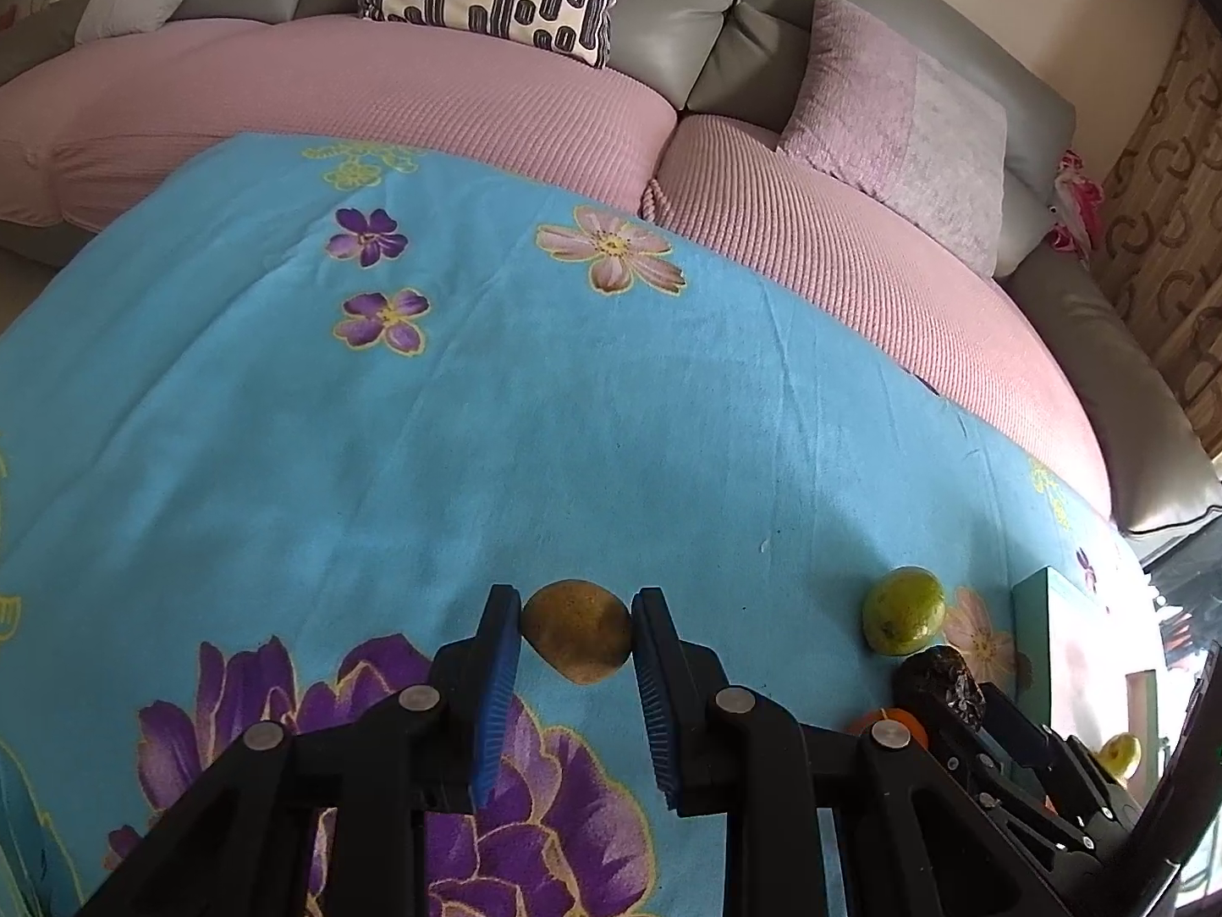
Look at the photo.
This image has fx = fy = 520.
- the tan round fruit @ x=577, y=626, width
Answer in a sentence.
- It's about 2.5 cm across.
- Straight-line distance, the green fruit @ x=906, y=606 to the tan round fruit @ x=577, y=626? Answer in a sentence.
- I get 15.5 cm.
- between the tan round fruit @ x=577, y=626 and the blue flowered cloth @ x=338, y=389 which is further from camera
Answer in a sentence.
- The blue flowered cloth is deeper.
